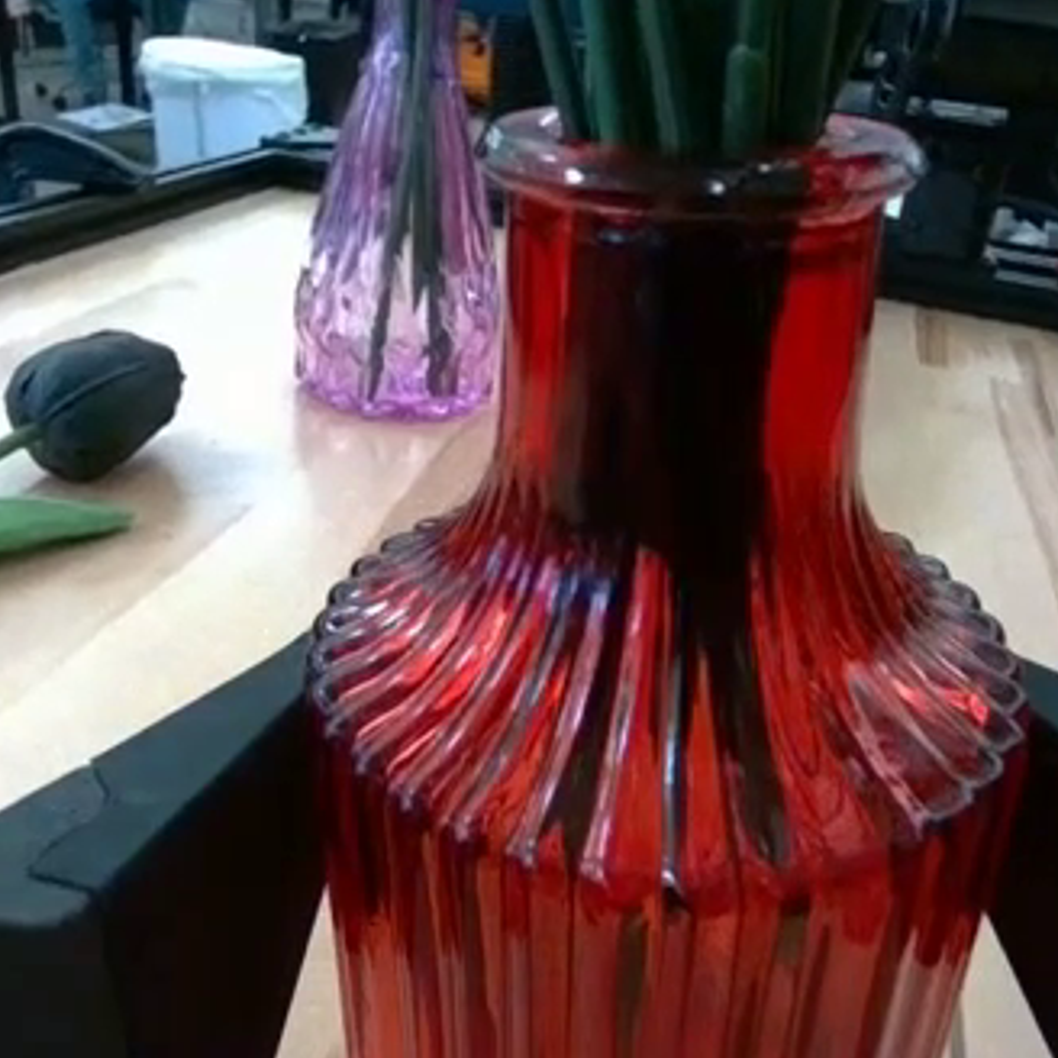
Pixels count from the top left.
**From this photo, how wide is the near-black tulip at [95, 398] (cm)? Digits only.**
4.3

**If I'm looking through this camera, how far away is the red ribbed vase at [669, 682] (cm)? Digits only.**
7.0

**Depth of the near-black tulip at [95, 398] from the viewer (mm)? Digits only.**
265

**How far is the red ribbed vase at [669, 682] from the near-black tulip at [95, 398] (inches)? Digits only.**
9.2

